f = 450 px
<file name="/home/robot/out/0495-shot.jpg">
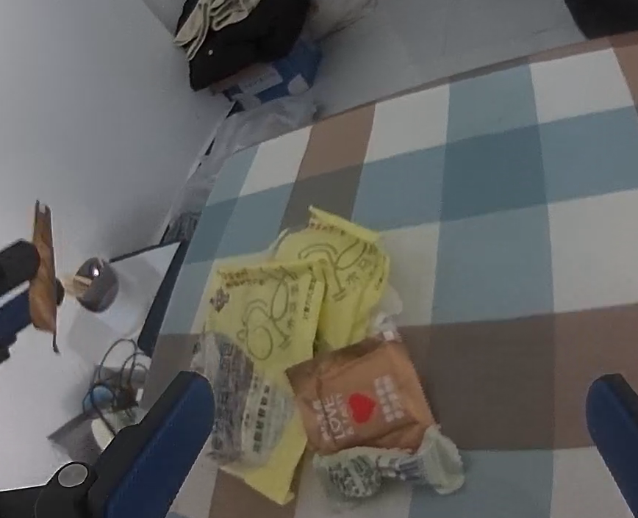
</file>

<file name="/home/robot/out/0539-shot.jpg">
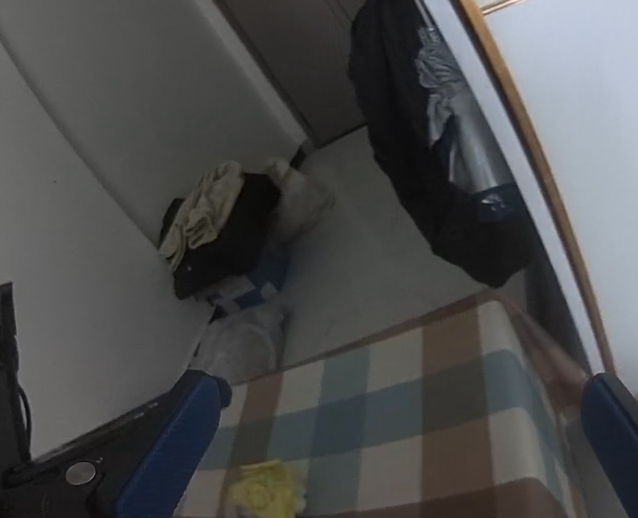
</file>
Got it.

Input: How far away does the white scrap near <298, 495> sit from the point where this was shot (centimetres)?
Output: 40.0 cm
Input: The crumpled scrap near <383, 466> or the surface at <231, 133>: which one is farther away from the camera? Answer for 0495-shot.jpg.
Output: the surface at <231, 133>
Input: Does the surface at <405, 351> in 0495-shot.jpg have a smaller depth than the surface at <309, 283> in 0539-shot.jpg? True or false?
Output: true
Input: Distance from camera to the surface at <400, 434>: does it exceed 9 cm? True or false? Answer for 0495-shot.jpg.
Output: true
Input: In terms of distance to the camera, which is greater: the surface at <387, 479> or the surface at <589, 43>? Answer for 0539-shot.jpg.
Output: the surface at <387, 479>
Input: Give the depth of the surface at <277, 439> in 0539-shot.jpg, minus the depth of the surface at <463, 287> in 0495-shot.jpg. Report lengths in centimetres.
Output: 25.4 cm
